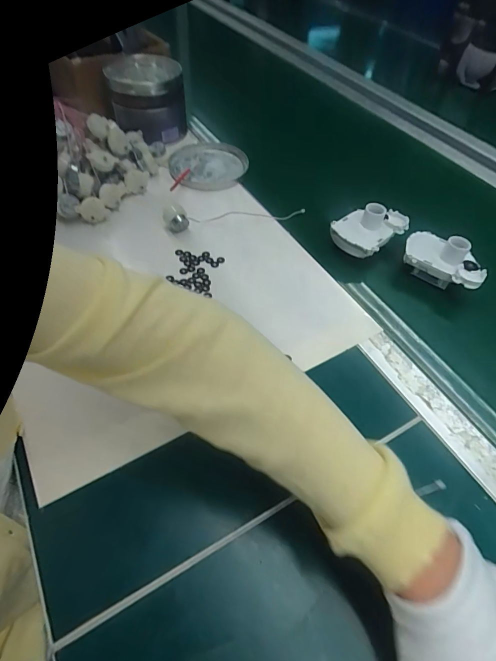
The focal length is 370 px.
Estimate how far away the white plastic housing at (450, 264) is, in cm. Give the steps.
Endpoints: (403, 259), (487, 271)
Actual size ≈ 11.1 cm
Size in the image = √((487 − 403)² + (271 − 259)²) = 85 px
Depth = focal length × actual size ÷ size in the image = 370 × 11.1 ÷ 85 = 48.3 cm
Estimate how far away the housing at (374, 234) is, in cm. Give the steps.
Endpoints: (336, 246), (402, 213)
Actual size ≈ 10.3 cm
Size in the image = √((402 − 336)² + (246 − 213)²) = 74 px
Depth = focal length × actual size ÷ size in the image = 370 × 10.3 ÷ 74 = 51.5 cm
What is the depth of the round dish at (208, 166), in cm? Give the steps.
Endpoints: (168, 166), (249, 166)
Actual size ≈ 13.7 cm
Size in the image = 249 − 168 = 81 px
Depth = focal length × actual size ÷ size in the image = 370 × 13.7 ÷ 81 = 62.6 cm
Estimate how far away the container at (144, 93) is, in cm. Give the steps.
Endpoints: (147, 54), (147, 144)
Actual size ≈ 15.7 cm
Size in the image = 144 − 54 = 90 px
Depth = focal length × actual size ÷ size in the image = 370 × 15.7 ÷ 90 = 64.5 cm
